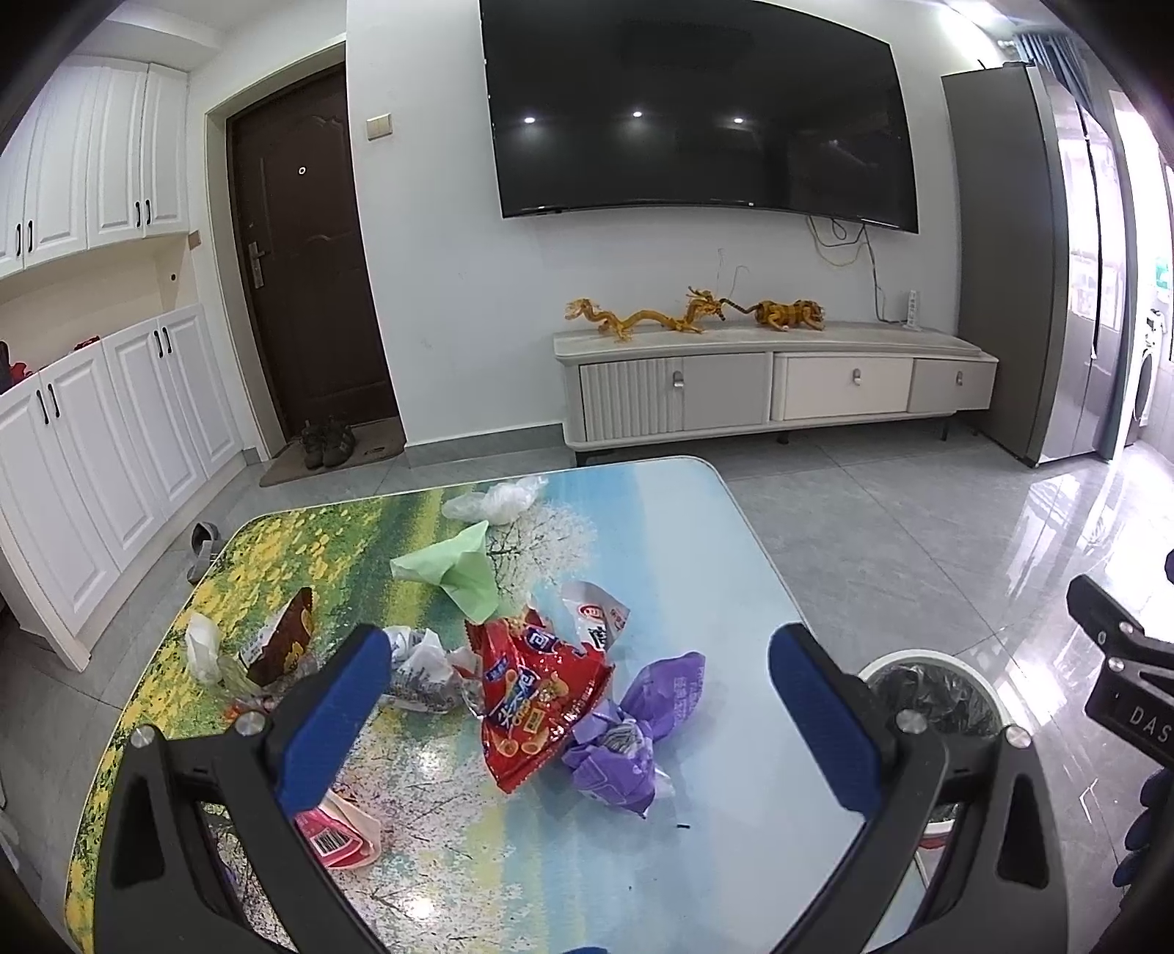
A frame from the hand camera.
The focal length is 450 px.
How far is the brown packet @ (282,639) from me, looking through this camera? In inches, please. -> Maybe 10.3 in.
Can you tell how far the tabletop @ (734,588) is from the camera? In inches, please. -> 12.2 in, roughly.
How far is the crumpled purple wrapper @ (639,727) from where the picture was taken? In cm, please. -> Approximately 19.3 cm.
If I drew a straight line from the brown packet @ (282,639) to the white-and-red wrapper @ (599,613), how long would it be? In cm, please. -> Straight line: 23.0 cm.
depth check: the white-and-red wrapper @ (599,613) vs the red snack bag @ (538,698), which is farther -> I'd go with the white-and-red wrapper.
